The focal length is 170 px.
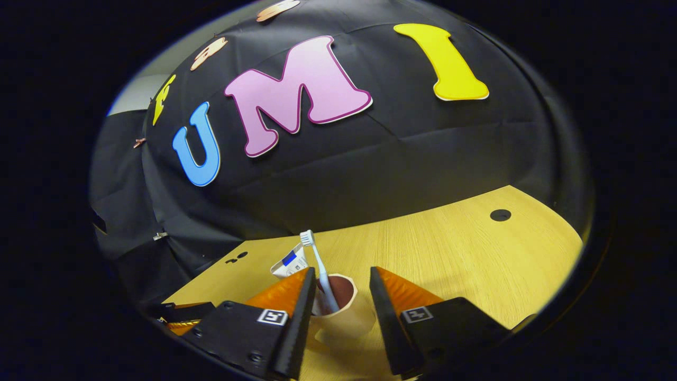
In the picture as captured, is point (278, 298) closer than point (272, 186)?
Yes

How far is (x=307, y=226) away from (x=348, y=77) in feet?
1.57

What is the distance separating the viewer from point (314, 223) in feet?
1.63

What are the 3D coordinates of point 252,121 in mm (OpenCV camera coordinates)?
(-227, -220, 362)

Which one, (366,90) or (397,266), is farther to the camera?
(366,90)

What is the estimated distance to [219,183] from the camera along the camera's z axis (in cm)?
48.3

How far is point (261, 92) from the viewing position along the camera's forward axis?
0.32 m

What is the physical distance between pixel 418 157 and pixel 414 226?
0.18m

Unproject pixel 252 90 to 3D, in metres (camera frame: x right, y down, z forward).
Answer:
(-0.231, -0.315, 0.320)

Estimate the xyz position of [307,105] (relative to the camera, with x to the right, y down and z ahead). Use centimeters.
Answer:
(-7.2, -23.1, 32.9)

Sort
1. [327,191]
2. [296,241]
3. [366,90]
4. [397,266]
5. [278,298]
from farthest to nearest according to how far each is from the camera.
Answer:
1. [296,241]
2. [327,191]
3. [366,90]
4. [397,266]
5. [278,298]

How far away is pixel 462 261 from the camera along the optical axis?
0.19 meters

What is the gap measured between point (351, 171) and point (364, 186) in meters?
0.05

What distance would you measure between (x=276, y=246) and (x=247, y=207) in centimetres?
18.1

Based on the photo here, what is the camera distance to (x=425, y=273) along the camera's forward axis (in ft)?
0.69

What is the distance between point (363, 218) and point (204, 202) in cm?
66.2

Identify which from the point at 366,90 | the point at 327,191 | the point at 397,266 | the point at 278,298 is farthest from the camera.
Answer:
the point at 327,191

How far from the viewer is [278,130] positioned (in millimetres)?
367

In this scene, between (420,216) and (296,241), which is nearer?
(420,216)

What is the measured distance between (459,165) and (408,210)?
19.3 cm

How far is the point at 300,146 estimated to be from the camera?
0.38m

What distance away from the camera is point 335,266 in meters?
0.32

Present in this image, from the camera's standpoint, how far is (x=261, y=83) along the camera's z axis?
1.012ft
